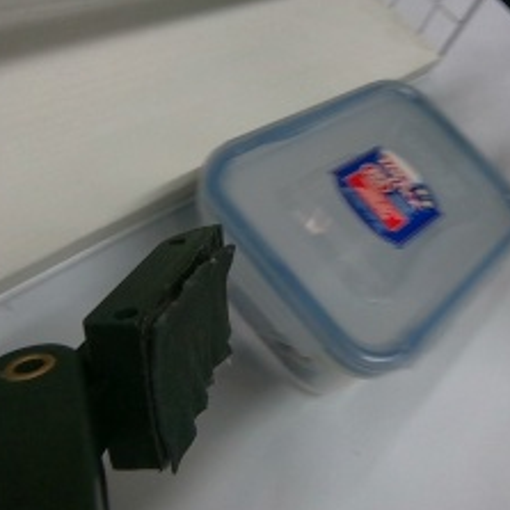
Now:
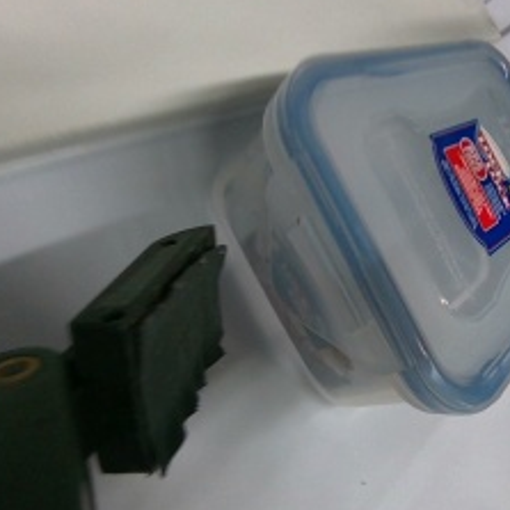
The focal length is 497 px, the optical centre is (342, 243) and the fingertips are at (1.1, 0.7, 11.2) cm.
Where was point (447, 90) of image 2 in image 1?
[350, 130]
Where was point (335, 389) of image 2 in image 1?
[311, 381]
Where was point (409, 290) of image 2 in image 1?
[322, 294]
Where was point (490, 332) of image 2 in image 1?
[408, 307]
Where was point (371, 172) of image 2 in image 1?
[280, 213]
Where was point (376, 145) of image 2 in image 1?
[283, 192]
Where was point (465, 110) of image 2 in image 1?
[368, 141]
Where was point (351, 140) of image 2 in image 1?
[260, 195]
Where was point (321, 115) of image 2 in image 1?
[232, 184]
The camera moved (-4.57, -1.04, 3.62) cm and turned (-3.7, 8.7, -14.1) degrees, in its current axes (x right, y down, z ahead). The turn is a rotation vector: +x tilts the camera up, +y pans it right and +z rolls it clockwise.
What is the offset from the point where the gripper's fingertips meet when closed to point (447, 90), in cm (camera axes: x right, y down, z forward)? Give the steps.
Same point in image 1: (350, 130)
Lens distortion: small
With the camera's turn undone = (350, 130) rotated by (3.7, -8.7, 14.1) degrees = (306, 91)
Parallax in x = 306 - 447 = -141 px
Pixels from centre = 306 - 342 = -36 px
Depth = (focal length · move right - pixels from centre · move ahead) / parallax = (497 · (-4.57) - (-36) · 3.62) / (-141) = (-2271.29 - (-130.32)) / (-141) = -2140.97 / (-141) = 15.2 cm
Right of the camera = (x - centre x) · depth / focal length = (447 - 342) · 15.2 / 497 = 3.2 cm
Down from the camera = (y - centre y) · depth / focal length = (90 - 243) · 15.2 / 497 = -4.7 cm
Offset = (right, down, depth) - fingertips = (3.2, -4.7, 15.2) - (1.1, 0.7, 11.2) = (2.1, -5.4, 4.0) cm
Between the fingers? no
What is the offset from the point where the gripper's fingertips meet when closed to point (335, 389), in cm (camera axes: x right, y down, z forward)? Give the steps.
Same point in image 1: (311, 381)
Lens distortion: small
With the camera's turn undone = (311, 381) rotated by (3.7, -8.7, 14.1) degrees = (206, 329)
Parallax in x = 206 - 335 = -129 px
Pixels from centre = 206 - 342 = -136 px
Depth = (focal length · move right - pixels from centre · move ahead) / parallax = (497 · (-4.57) - (-136) · 3.62) / (-129) = (-2271.29 - (-492.32)) / (-129) = -1778.97 / (-129) = 13.8 cm
Right of the camera = (x - centre x) · depth / focal length = (335 - 342) · 13.8 / 497 = -0.2 cm
Down from the camera = (y - centre y) · depth / focal length = (389 - 243) · 13.8 / 497 = 4.1 cm
Offset = (right, down, depth) - fingertips = (-0.2, 4.1, 13.8) - (1.1, 0.7, 11.2) = (-1.3, 3.4, 2.6) cm
Between the fingers? no
